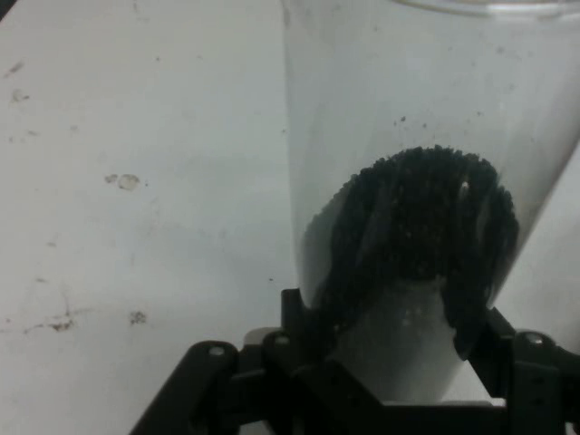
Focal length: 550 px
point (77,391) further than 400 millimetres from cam No
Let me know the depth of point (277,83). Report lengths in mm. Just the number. 390
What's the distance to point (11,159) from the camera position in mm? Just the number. 347
